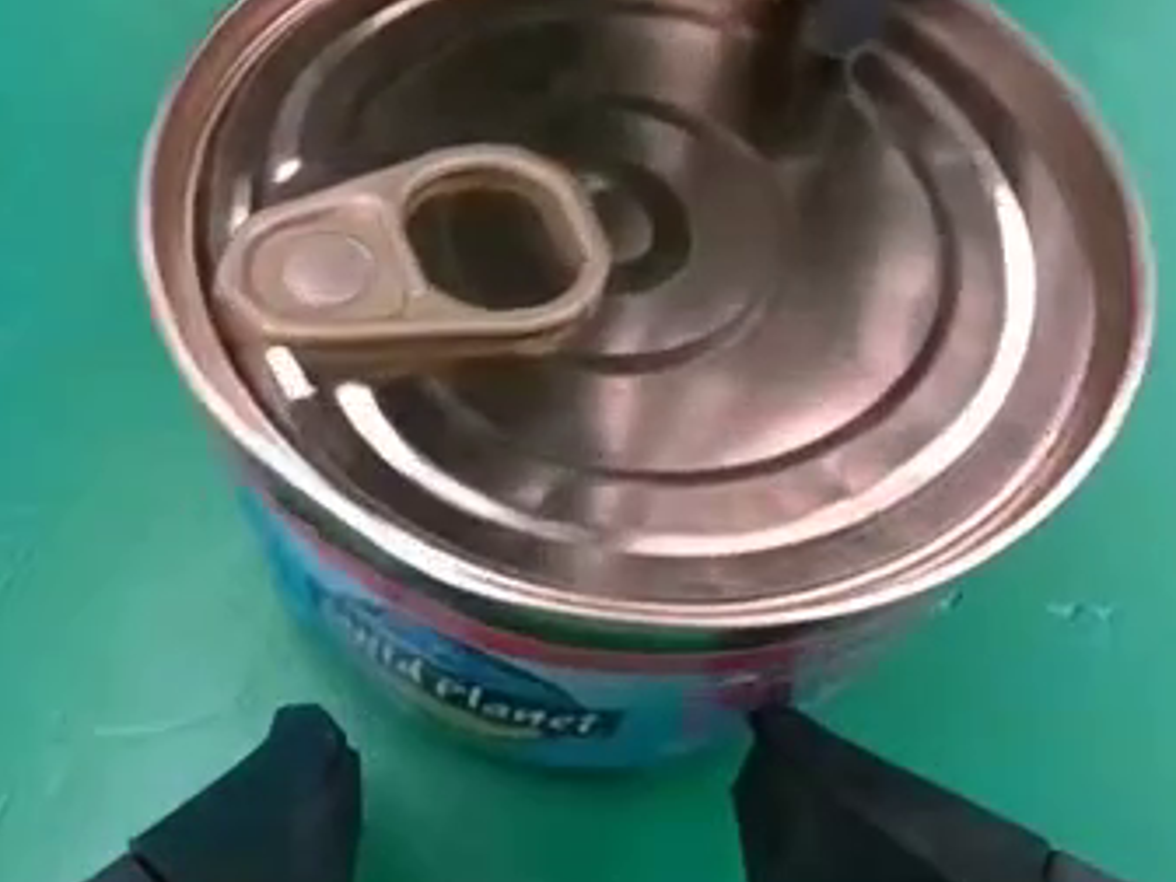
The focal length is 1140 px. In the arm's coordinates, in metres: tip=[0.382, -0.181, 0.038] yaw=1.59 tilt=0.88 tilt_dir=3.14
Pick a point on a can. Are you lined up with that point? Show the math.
Can: pixel (652, 309)
Going straight down, the gripper lands at: (546, 764)
Gap right in the picture ≈ 0.010 m
Gap up in the picture ≈ 0.036 m
Picture right, in the arm's axes = (cos(yaw), sin(yaw)) = (cos(1.59), sin(1.59)) = (-0.019, 1.000)
Picture up, in the arm's axes = (-sin(yaw), cos(yaw)) = (-1.000, -0.019)
Move = gap right × picture right + gap up × picture up = 0.010 × (-0.019, 1.000) + 0.036 × (-1.000, -0.019) = (-0.036, 0.009) m
Goal = tip + move = (0.382, -0.181) + (-0.036, 0.009) = (0.346, -0.172) m
Distance to move = √((-0.036)² + 0.009²) = 0.037 m
Lined up (within 0.02 m)? 0.037 ≥ 0.02, so no
